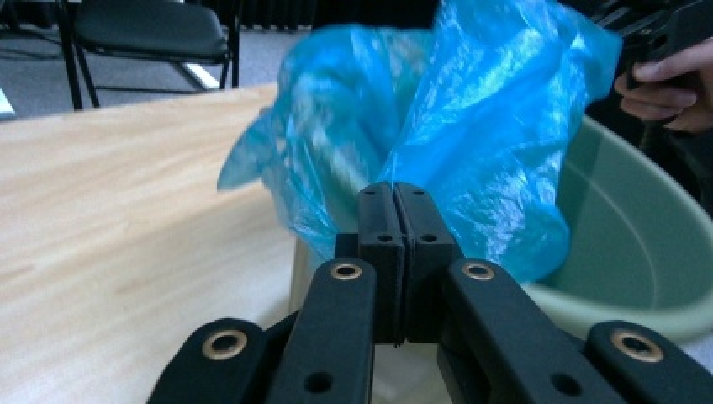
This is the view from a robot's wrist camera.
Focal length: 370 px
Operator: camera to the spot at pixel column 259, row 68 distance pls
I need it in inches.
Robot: Around 78.8 in.
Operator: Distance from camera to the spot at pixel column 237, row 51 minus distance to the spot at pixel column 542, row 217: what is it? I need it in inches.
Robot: The spot at pixel column 237, row 51 sits 37.4 in further back.
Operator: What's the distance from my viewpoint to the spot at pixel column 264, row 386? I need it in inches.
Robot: It's about 2.2 in away.
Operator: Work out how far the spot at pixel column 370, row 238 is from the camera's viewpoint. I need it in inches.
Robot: Maybe 3.2 in.
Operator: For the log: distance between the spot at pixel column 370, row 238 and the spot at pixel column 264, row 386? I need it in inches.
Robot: Best guess: 1.4 in.
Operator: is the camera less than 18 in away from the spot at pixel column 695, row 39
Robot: Yep.
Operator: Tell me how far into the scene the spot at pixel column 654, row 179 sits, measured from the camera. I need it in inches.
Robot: 8.2 in from the camera.
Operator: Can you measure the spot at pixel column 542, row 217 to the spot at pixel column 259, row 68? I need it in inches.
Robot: About 82.4 in, straight-line.
